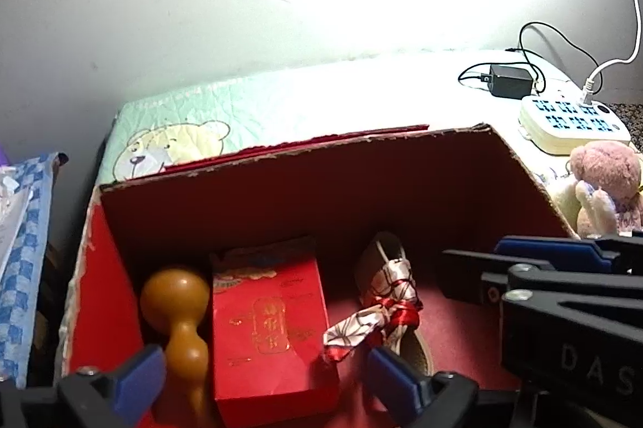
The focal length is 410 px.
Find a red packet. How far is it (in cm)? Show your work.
Position in the image: (268, 307)
Opposite edges: (212, 343), (327, 322)
Apparent size = sqrt((327 - 212)**2 + (343 - 322)**2) = 117 px
Physical size ~ 7.9 cm
Distance from the camera = focal length * physical size / apparent size = 410 * 7.9 / 117 = 27.7 cm
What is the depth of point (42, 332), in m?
0.56
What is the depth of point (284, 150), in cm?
26.9
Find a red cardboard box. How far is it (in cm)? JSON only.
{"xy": [444, 189], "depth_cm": 31.2}
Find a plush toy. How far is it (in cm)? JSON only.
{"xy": [605, 169], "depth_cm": 25.6}
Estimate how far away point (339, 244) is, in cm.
34.3
